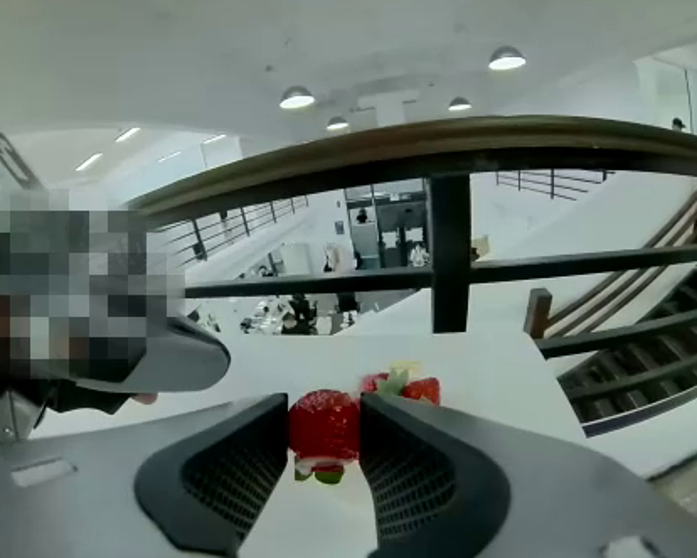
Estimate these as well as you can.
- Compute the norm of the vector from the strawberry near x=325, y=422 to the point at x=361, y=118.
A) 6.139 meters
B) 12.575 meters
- A)
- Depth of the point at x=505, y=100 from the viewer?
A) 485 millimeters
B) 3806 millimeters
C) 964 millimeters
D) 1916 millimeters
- B)
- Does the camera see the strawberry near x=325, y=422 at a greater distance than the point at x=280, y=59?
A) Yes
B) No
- B)
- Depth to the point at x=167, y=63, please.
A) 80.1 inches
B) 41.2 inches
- A)
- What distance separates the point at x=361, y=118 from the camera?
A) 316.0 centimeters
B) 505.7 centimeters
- B)
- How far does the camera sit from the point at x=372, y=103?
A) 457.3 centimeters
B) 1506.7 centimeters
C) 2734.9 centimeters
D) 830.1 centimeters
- A)
